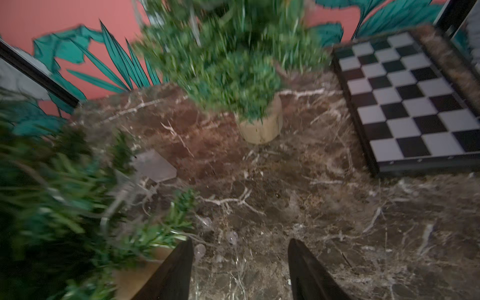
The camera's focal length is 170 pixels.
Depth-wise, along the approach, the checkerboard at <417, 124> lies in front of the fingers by 18.1 cm.
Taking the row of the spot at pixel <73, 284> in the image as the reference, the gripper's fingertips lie above it.
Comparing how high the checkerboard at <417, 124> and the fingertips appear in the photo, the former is higher.
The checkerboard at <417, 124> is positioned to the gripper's right.
